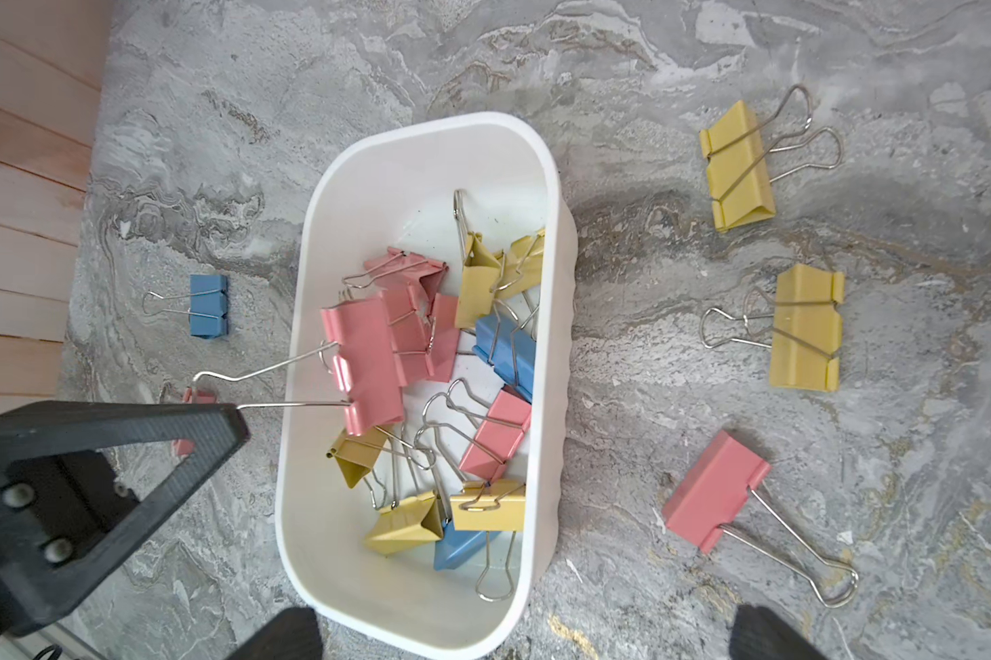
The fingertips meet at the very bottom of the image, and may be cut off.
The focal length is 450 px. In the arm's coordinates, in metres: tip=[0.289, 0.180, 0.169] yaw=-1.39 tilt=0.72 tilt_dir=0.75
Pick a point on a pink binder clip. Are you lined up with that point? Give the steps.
Pink binder clip: pixel (362, 368)
Where the gripper would land if it went straight down: (659, 513)
Error right in the picture: about -0.099 m
Error up in the picture: about 0.063 m
Picture right, in the arm's axes = (cos(yaw), sin(yaw)) = (cos(-1.39), sin(-1.39)) = (0.180, -0.984)
Picture up, in the arm's axes = (-sin(yaw), cos(yaw)) = (0.984, 0.180)
Move = error right * picture right + error up * picture up = -0.099 * (0.180, -0.984) + 0.063 * (0.984, 0.180) = (0.044, 0.109) m
New position = tip + move = (0.289, 0.180) + (0.044, 0.109) = (0.333, 0.289) m
Distance to move = sqrt(0.044^2 + 0.109^2) = 0.118 m
Lined up (within 0.02 m)? 0.118 >= 0.02, so no
